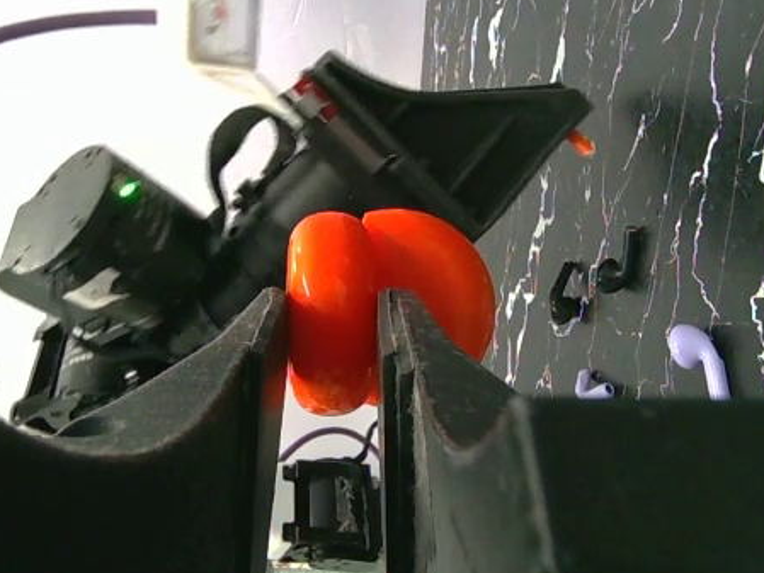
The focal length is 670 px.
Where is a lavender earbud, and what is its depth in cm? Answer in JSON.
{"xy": [689, 346], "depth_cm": 23.0}
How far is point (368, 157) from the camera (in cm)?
27.3
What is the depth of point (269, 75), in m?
0.746
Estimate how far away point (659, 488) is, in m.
0.032
